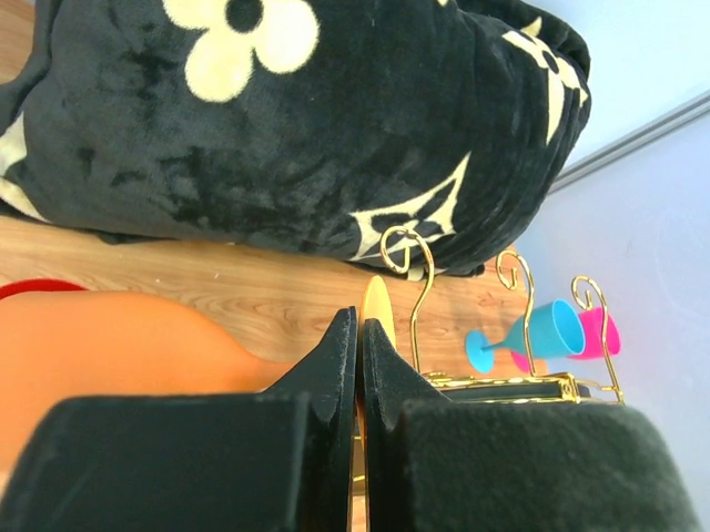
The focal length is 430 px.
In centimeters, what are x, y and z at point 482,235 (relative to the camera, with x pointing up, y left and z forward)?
(4.2, -14.6, 52.7)

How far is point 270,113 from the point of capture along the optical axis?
0.32 m

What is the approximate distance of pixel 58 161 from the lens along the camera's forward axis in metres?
0.34

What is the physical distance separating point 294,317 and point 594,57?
59.3 centimetres

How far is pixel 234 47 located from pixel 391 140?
5.72 inches

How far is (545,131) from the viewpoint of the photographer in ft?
1.59

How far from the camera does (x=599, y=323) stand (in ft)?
2.35

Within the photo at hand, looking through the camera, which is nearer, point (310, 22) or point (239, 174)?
point (310, 22)

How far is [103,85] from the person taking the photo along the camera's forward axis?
1.010 feet

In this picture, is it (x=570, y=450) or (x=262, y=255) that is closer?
(x=570, y=450)

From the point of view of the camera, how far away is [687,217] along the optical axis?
772 mm

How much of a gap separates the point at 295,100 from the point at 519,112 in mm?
254

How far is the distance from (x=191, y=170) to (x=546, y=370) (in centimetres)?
78.9

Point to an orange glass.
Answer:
[110,344]

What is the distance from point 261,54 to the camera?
0.983ft

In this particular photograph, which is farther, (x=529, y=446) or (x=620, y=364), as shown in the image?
(x=620, y=364)

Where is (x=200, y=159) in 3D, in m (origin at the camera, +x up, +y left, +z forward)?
(0.086, 0.125, 0.333)

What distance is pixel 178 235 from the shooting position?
410mm
